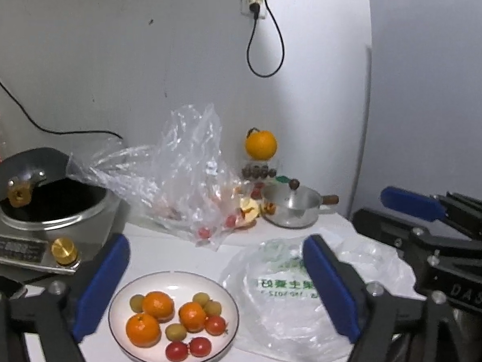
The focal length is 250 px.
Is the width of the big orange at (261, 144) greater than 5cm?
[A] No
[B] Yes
B
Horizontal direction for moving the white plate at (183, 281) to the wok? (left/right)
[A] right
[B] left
B
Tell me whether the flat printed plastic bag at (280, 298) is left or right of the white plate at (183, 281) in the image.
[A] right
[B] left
A
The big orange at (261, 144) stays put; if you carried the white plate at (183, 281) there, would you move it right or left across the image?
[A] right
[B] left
A
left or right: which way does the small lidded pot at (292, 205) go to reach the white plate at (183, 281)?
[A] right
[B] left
B
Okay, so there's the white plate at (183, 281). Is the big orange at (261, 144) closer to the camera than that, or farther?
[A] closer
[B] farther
B
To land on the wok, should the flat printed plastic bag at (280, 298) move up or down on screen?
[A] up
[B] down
A
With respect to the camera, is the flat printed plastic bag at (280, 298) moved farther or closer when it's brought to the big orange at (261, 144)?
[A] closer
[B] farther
B
